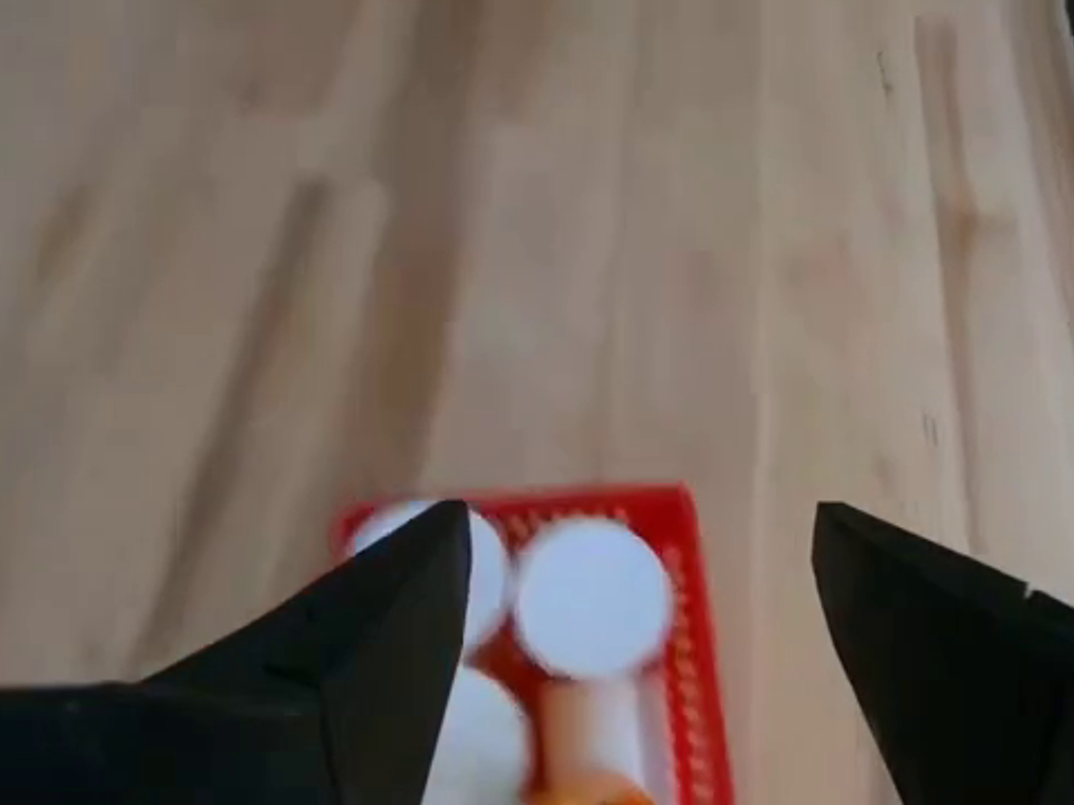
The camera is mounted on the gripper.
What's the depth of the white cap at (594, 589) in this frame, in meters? 0.208 m
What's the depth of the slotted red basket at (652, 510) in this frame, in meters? 0.232 m
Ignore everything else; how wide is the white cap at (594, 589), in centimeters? 4.5 cm
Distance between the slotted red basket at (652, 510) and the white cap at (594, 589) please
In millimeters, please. 36 mm
